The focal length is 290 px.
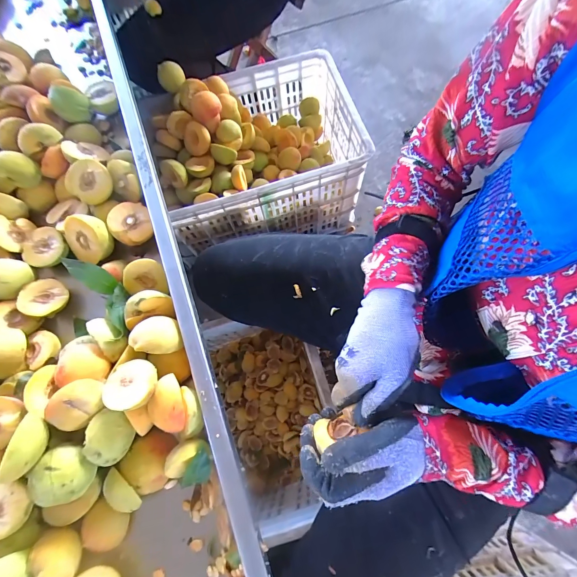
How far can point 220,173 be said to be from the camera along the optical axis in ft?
2.189

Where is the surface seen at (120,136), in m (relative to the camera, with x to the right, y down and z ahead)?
(-0.292, -0.264, 0.523)

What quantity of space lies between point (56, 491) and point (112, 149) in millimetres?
483

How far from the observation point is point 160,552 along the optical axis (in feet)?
1.172

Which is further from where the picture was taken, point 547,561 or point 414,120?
point 414,120

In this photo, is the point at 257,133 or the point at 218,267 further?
the point at 257,133

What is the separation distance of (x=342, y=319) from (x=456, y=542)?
1.004ft

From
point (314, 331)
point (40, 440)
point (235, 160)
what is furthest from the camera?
point (235, 160)

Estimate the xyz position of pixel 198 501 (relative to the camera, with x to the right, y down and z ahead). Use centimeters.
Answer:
(-10.8, 25.6, 34.6)

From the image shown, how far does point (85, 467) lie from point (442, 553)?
0.422 meters

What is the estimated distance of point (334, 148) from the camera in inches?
30.21

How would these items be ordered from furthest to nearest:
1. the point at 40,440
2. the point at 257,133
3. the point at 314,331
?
1. the point at 257,133
2. the point at 314,331
3. the point at 40,440

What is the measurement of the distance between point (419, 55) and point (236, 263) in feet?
3.287

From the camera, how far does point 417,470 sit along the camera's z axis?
9.81 inches

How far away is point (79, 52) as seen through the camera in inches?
21.88

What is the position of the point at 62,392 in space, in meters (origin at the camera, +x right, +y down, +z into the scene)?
(-0.241, 0.111, 0.313)

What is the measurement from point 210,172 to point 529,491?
2.300 feet

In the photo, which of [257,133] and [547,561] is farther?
[257,133]

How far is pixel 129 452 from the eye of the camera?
339 mm

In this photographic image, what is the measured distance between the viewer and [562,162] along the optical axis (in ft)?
0.622

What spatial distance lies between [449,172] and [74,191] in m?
0.499

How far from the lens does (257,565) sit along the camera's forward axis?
0.933ft

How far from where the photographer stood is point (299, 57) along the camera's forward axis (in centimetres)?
64.6
